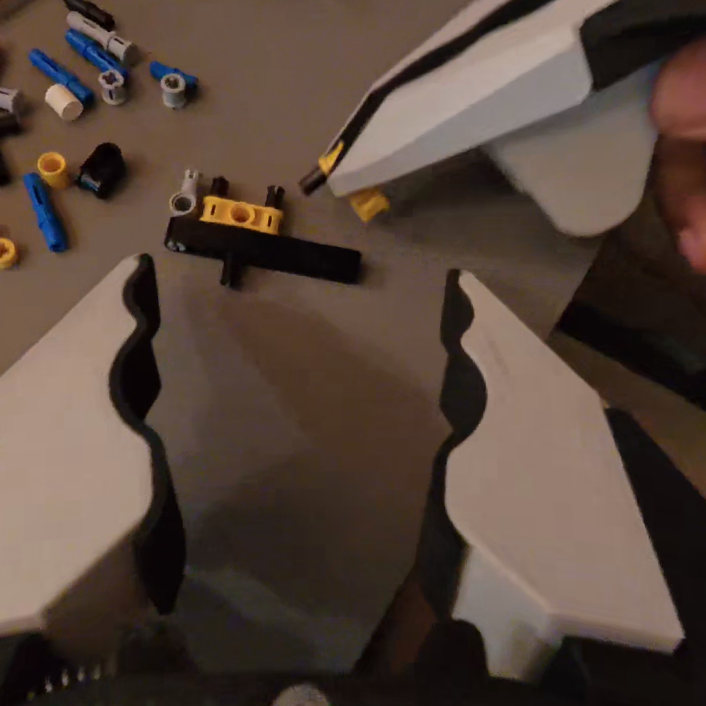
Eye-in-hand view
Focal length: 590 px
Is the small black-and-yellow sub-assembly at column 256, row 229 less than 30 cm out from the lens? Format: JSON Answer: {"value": true}
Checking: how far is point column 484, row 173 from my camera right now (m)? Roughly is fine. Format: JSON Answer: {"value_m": 0.19}
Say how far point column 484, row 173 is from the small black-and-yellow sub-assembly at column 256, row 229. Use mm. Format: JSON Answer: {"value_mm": 80}
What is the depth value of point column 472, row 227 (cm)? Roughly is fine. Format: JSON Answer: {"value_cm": 19}
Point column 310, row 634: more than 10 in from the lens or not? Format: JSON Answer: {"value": false}
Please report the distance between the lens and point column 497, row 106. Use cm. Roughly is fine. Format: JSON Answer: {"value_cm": 13}
